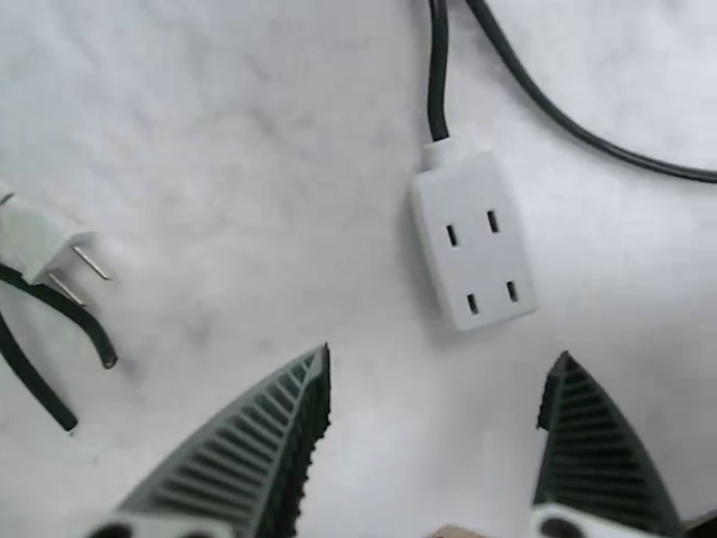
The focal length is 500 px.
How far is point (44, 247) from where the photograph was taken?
0.531 ft

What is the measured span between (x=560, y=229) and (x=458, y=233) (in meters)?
0.035

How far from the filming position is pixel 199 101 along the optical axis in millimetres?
157

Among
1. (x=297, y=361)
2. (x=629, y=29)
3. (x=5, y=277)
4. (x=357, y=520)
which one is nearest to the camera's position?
(x=297, y=361)

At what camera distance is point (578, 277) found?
6.57 inches

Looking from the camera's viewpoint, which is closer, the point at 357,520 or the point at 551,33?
the point at 551,33

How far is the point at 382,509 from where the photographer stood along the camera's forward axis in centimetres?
19.1

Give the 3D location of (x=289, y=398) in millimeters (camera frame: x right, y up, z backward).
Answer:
(-15, -26, -104)

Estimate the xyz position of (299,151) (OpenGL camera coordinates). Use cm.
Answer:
(-1.9, 3.7, -16.0)

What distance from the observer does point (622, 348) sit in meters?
0.173

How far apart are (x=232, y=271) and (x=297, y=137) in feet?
0.163

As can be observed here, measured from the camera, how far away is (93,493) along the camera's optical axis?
194 millimetres

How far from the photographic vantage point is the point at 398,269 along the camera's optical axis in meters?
0.169

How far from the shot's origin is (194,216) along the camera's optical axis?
16.6 centimetres

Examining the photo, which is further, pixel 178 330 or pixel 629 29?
pixel 178 330

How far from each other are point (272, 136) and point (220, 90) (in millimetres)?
21

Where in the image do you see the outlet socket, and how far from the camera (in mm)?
(471,240), 155 mm

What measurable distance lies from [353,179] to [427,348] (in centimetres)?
6.3
